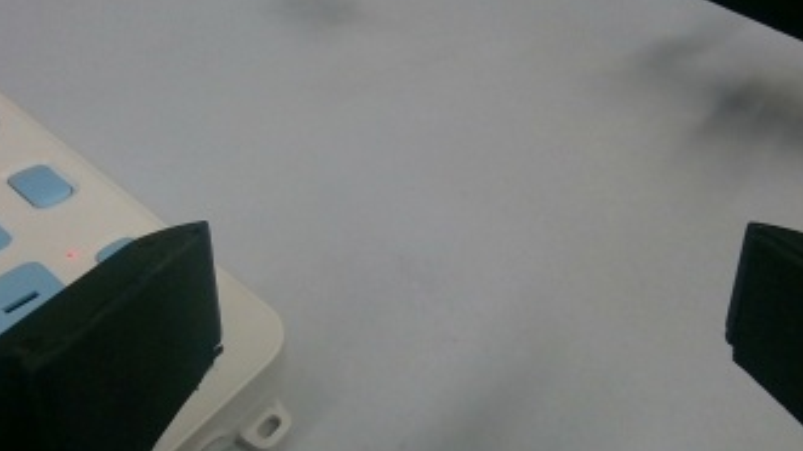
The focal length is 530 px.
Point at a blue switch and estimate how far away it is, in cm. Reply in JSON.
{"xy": [37, 183], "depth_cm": 16.2}
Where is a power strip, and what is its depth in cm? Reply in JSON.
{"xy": [23, 217], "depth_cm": 15.2}
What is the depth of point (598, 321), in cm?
20.7
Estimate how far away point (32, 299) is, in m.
0.14
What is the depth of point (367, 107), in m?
0.28
